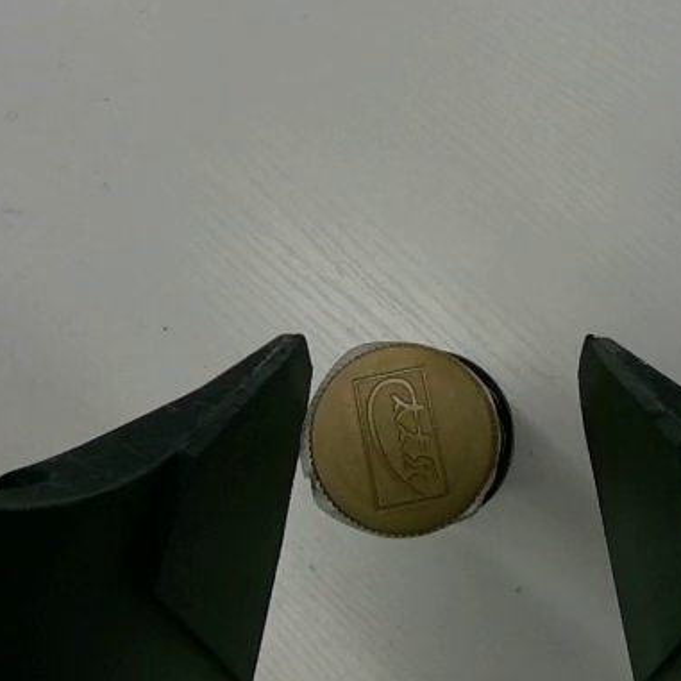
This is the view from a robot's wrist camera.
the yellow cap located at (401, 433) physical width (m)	0.028
